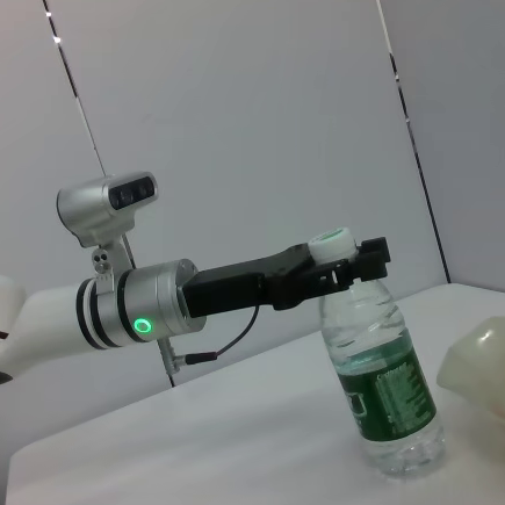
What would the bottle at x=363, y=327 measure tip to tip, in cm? 13.7 centimetres.
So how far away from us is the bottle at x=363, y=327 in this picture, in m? 0.491 metres.
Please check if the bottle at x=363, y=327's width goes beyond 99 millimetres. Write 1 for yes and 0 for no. 0
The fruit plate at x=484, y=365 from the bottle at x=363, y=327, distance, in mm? 142 millimetres.
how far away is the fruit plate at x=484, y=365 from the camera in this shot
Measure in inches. 22.6 inches.
